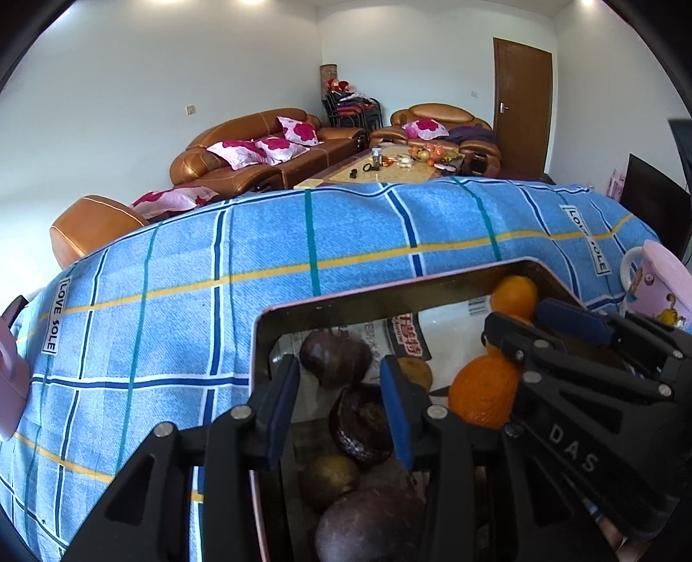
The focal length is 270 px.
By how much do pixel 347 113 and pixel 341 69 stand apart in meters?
1.028

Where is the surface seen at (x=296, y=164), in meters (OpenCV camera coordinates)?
(-0.354, -1.096, 1.992)

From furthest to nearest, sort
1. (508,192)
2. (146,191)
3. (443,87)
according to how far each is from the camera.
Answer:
(443,87) > (146,191) > (508,192)

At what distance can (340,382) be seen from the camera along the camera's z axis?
0.423 ft

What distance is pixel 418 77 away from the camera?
2654 millimetres

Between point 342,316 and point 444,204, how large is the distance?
0.465 feet

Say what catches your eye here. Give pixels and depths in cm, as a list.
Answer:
- closed brown wooden door [523,108]: 227.2 cm
- matching armchair [437,112]: 265.7 cm
- long tan leather sofa [259,156]: 185.1 cm
- wrinkled dark purple fruit [361,424]: 10.9 cm

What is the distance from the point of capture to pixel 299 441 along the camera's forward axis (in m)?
0.128

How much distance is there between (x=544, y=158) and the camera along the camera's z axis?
101.45 inches

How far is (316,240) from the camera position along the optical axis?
0.202m

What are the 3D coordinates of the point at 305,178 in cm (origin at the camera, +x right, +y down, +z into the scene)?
(-27.7, -98.7, 206.1)

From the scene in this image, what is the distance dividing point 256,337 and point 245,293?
0.228 feet

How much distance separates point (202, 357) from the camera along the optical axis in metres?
0.168

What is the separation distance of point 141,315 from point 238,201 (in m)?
0.136

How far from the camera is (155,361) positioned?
16.2 centimetres

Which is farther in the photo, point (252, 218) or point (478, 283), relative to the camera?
point (252, 218)

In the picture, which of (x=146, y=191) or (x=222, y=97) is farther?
(x=222, y=97)

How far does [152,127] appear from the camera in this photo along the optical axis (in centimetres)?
147.6
